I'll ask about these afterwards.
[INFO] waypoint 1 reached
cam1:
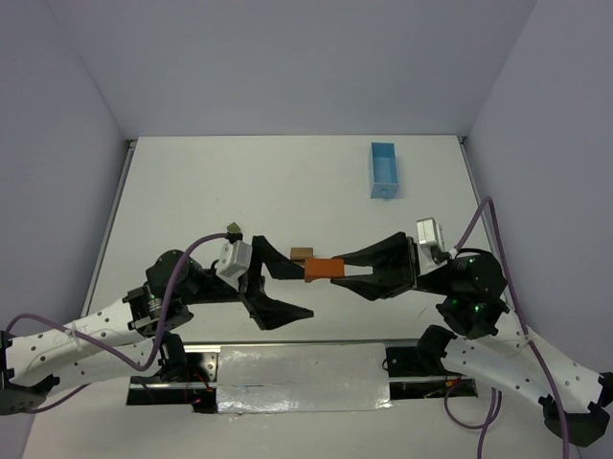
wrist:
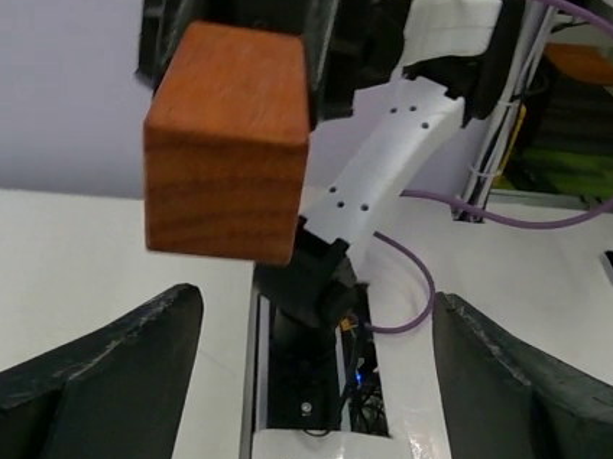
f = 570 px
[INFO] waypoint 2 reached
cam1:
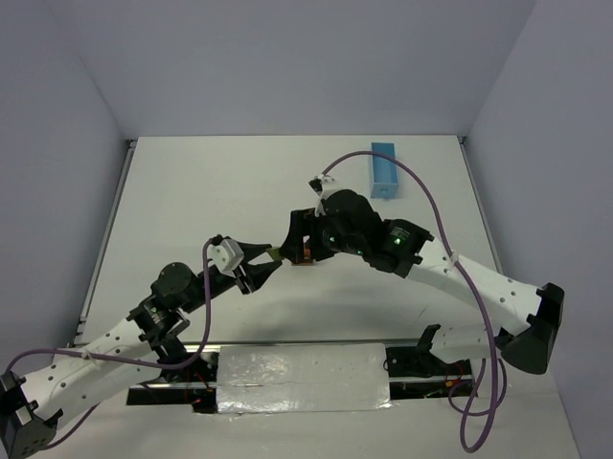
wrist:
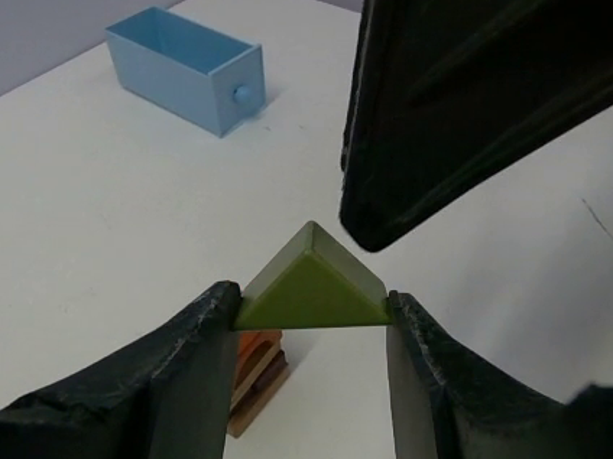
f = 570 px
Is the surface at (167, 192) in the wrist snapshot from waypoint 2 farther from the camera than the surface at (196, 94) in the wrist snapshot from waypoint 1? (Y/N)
Y

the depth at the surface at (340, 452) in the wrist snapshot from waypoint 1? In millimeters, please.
Approximately 504 millimetres

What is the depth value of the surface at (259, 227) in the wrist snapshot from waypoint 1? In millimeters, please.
Approximately 119 millimetres

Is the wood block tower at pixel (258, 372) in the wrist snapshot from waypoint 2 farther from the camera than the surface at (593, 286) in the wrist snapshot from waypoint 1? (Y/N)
N

